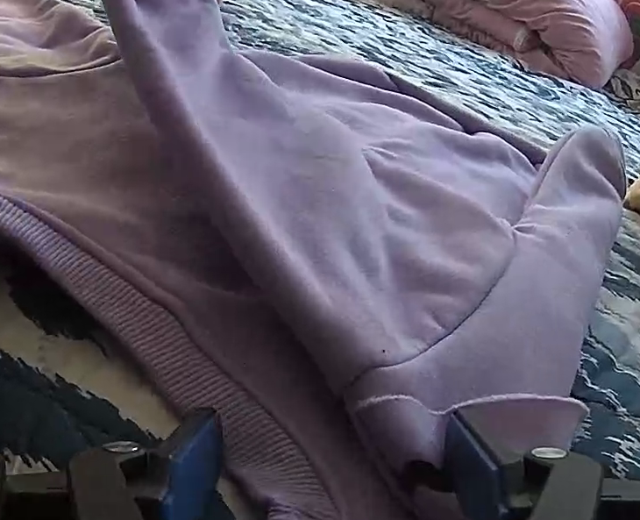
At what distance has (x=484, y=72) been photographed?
0.997m

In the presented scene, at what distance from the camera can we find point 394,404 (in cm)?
14.7

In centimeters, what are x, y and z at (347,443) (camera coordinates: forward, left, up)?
(15.8, -0.7, -4.5)

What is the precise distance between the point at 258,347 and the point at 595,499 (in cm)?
12.0

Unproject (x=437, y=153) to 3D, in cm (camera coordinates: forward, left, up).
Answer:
(40.0, -7.3, 6.6)

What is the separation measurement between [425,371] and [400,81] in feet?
1.290

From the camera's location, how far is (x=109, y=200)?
0.224 m

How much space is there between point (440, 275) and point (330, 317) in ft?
0.149

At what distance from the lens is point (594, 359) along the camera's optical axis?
0.259 metres

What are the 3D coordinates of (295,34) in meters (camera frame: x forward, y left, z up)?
(0.685, 0.028, 0.246)

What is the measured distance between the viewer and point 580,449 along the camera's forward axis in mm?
199

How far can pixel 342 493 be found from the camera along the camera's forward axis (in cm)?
14.7

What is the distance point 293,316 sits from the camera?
6.87 inches

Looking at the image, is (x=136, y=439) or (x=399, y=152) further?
(x=399, y=152)

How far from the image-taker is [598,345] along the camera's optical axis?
27.0 centimetres

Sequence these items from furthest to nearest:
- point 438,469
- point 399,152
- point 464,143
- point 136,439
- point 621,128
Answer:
point 621,128 → point 464,143 → point 399,152 → point 136,439 → point 438,469

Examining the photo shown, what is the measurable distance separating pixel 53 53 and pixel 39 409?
26.1 centimetres

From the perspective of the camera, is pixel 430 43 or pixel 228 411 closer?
pixel 228 411

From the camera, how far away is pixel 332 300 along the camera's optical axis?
0.174 metres

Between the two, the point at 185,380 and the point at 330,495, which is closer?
the point at 330,495

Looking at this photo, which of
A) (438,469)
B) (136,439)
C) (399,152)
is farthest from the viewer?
(399,152)

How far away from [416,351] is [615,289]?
21.7 cm

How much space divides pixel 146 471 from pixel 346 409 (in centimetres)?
7.8
